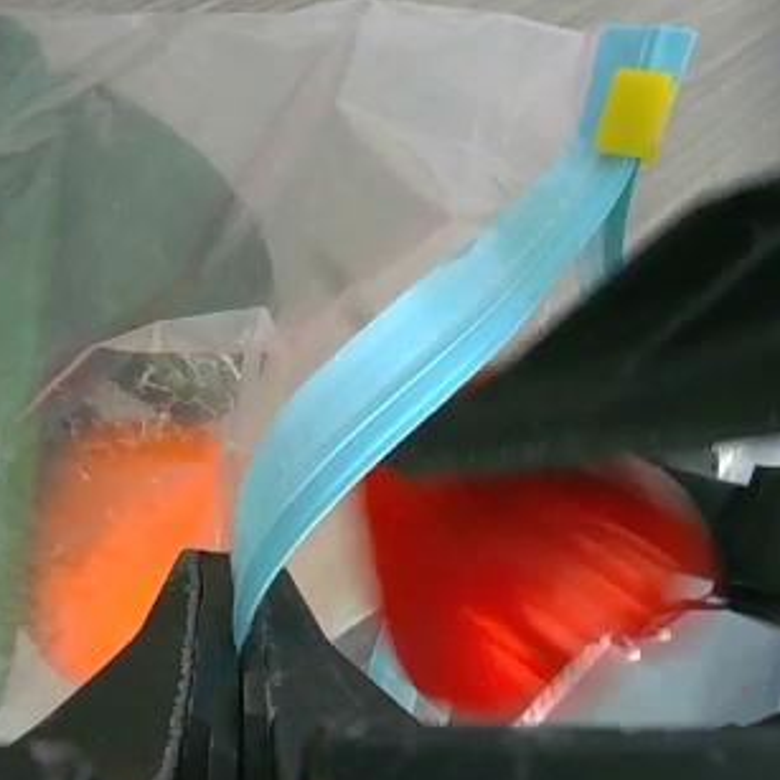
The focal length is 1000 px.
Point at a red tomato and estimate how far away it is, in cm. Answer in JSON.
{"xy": [504, 570], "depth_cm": 16.4}
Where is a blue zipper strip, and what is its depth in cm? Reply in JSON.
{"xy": [453, 321], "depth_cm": 13.9}
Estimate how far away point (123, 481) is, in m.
0.230
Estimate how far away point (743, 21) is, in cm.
62.1
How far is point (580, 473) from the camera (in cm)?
16.9
